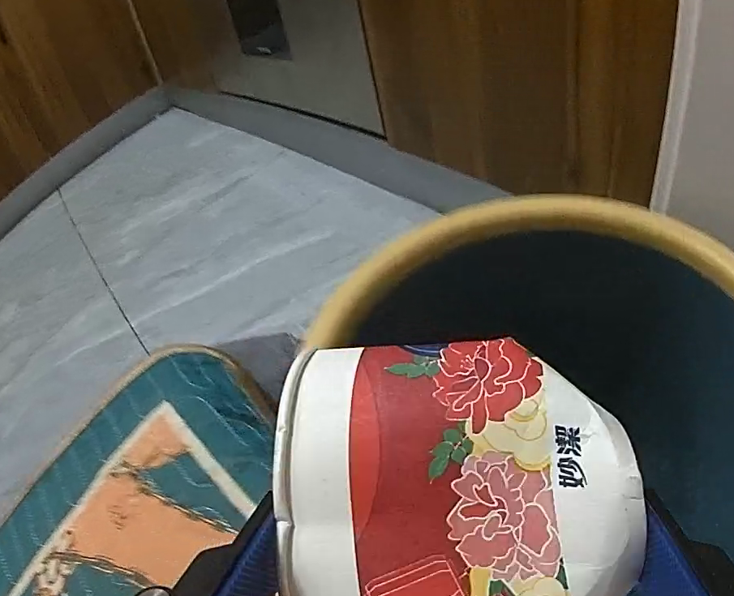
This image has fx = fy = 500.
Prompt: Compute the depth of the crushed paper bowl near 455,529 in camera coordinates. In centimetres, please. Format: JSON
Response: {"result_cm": 8.9}

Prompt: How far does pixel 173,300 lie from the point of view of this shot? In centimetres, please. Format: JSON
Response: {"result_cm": 73.5}

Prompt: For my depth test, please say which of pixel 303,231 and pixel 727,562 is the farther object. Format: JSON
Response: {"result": "pixel 303,231"}

